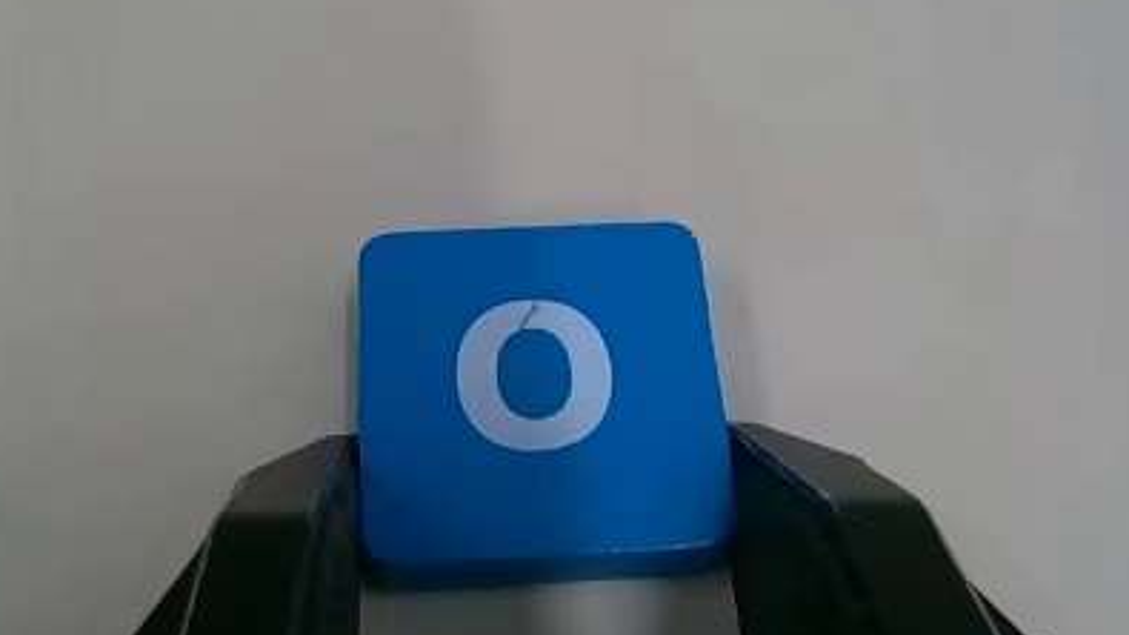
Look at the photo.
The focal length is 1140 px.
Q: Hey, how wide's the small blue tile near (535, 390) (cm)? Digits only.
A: 3.1
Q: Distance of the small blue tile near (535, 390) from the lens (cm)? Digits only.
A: 9.7
